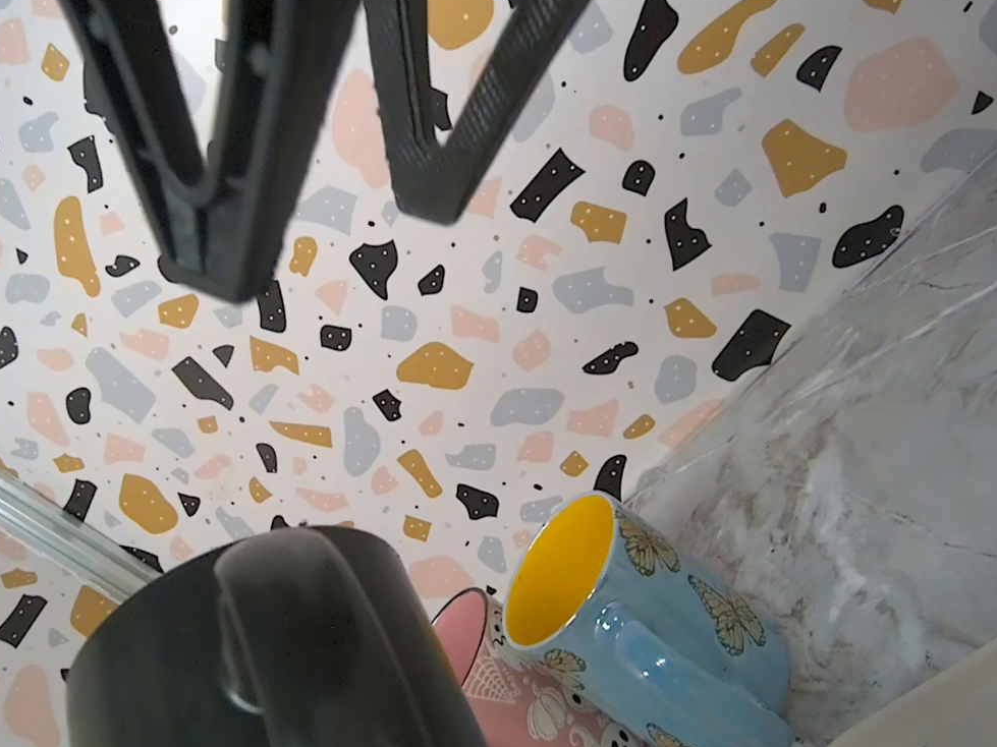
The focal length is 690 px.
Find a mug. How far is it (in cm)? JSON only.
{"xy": [628, 623], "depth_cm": 28.3}
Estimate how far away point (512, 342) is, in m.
0.56
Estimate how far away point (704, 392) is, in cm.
54.6
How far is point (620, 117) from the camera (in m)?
0.47
